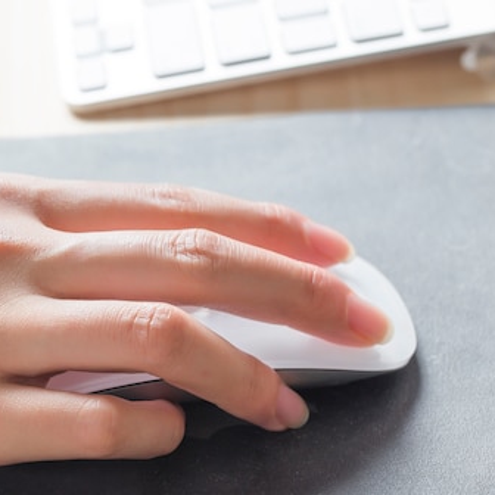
- how long is the keyboard key seen at x=308, y=34 actually, not in the image
- 16mm
- which one closer to camera, the keyboard key seen at x=308, y=34 or the white computer mouse seen at x=282, y=348?
- the white computer mouse
